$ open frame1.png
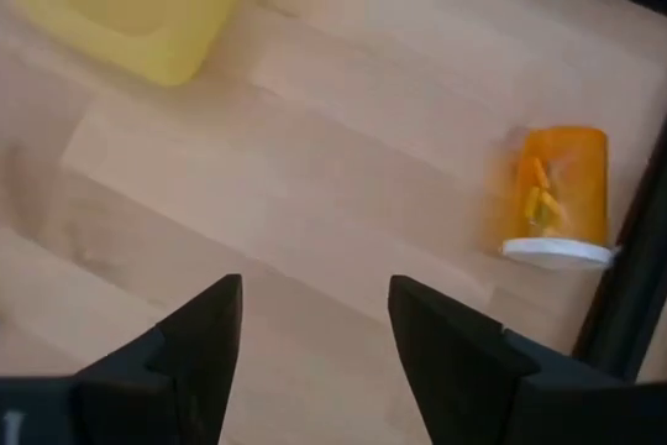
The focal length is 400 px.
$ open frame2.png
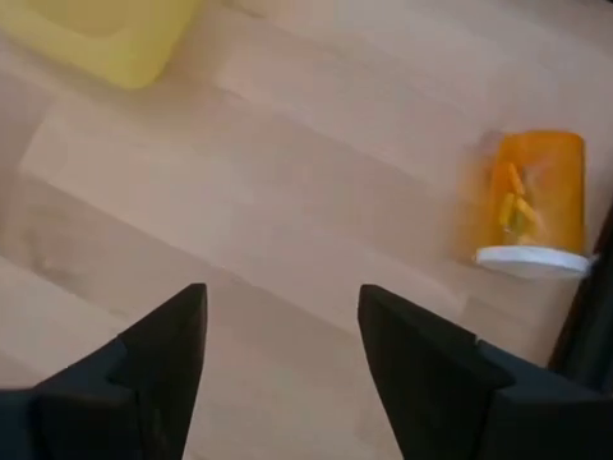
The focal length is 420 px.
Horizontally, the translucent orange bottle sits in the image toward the right.
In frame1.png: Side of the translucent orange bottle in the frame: right.
